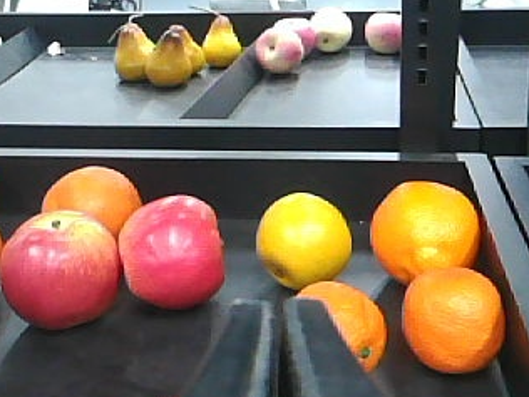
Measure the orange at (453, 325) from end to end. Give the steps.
Physical size ≈ 7.2 cm
Endpoints: (453, 268), (453, 372)
Size in the image = 372 - 268 = 104 px
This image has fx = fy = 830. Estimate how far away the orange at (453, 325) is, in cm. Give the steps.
Distance = focal length * physical size / size in the image = 830 * 7.2 / 104 = 57.5 cm
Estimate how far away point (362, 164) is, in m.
0.840
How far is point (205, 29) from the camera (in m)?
1.570
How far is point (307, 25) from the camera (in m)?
1.490
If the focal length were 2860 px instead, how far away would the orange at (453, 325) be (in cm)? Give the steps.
Distance = focal length * physical size / size in the image = 2860 * 7.2 / 104 = 198.0 cm
